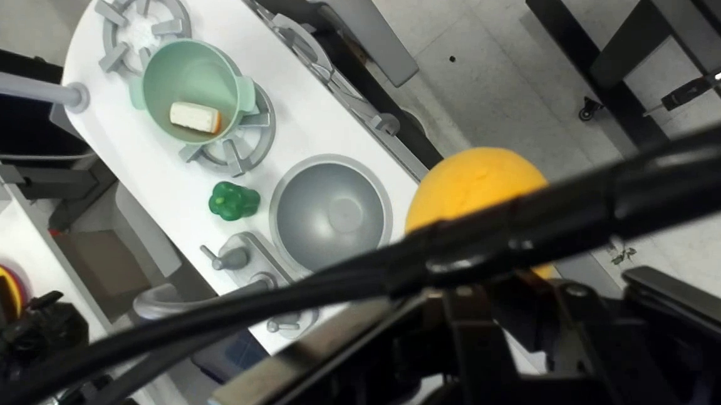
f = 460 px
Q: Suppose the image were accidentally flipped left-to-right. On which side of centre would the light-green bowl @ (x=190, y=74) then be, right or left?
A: Right
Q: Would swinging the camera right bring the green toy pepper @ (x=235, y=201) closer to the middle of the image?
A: No
